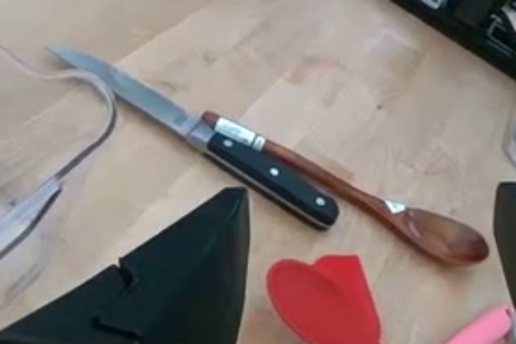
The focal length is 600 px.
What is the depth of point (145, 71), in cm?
43.5
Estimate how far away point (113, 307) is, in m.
0.064
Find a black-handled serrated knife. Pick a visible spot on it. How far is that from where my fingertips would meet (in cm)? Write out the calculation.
Where the fingertips would meet: pixel (367, 205), depth ~ 11.0 cm
Black-handled serrated knife: pixel (256, 169), depth ~ 39.2 cm
Forward = object depth - fingertip depth = 39.2 - 11.0 = 28.2 cm
Right of the fingertips ~ -4.7 cm
Down from the fingertips ~ 2.6 cm
Straight-line distance = sqrt(forward**2 + right**2 + down**2) = sqrt(28.2**2 + (-4.7)**2 + 2.6**2) = 28.7 cm
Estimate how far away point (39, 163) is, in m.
0.344
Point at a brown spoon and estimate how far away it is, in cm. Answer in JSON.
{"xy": [441, 235], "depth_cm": 42.9}
